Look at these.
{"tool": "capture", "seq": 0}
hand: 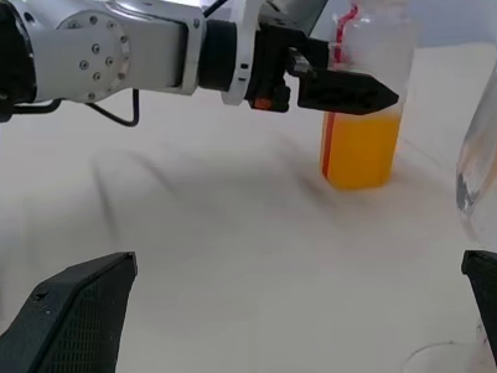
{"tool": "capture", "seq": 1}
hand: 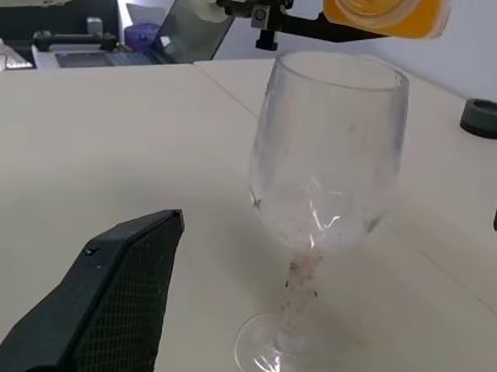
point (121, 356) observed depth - 7.2 cm.
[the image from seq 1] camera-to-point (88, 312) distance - 6.5 cm.
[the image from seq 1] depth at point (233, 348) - 27.8 cm.
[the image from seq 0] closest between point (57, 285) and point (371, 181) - Point (57, 285).
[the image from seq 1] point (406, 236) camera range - 38.7 cm.
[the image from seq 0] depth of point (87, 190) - 40.3 cm.
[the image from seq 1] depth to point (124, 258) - 7.6 cm.
